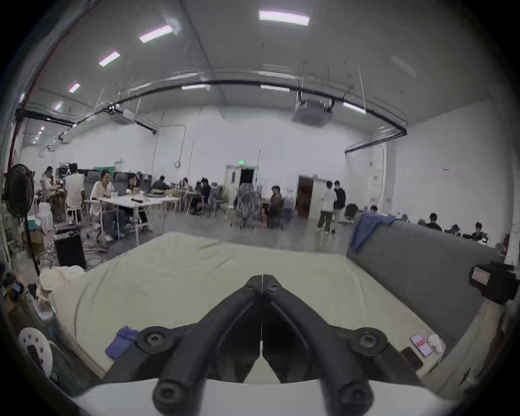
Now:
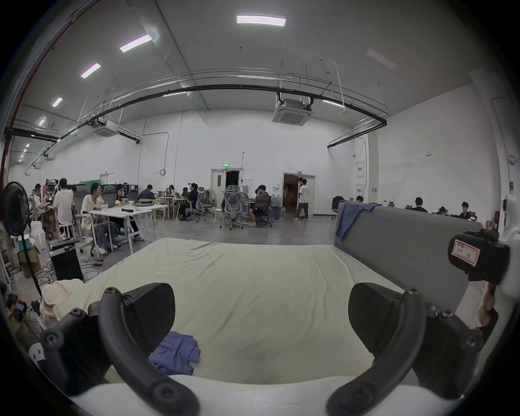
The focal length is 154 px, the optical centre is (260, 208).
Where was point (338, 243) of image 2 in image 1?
[350, 254]
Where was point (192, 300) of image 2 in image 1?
[194, 304]
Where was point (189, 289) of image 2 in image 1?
[192, 292]
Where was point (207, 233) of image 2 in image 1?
[216, 230]
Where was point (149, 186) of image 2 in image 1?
[162, 177]
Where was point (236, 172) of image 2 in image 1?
[251, 171]
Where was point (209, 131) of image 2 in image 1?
[226, 127]
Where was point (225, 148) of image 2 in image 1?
[242, 145]
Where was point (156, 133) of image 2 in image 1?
[173, 124]
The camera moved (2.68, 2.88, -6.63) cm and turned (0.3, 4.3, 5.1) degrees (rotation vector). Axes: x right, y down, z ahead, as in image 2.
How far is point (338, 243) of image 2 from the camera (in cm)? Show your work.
Match in image 1: (350, 254)
Lens distortion: too large to triangulate
Depth ≈ 155.6 cm
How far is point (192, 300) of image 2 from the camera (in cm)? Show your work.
Match in image 1: (194, 304)
Lens distortion: too large to triangulate
Depth ≈ 64.9 cm
